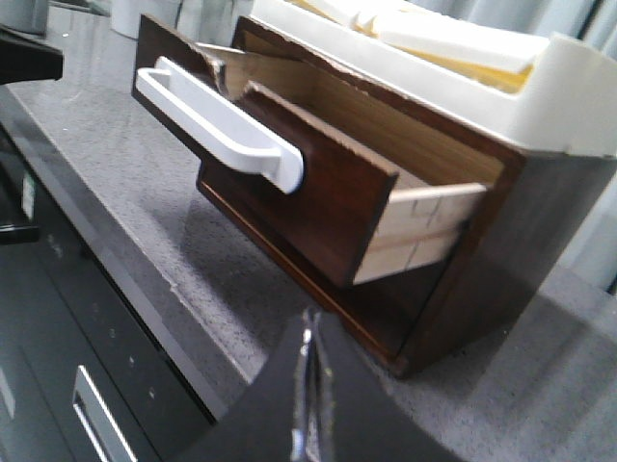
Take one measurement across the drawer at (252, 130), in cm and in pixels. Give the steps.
Actual size ≈ 27.4 cm
Edges: (140, 69), (455, 243)
Size in pixels = sqrt((455 - 140)^2 + (243 - 69)^2) = 360 px
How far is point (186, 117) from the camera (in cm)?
31.7
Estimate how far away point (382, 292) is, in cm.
39.8
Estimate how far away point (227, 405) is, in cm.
36.8
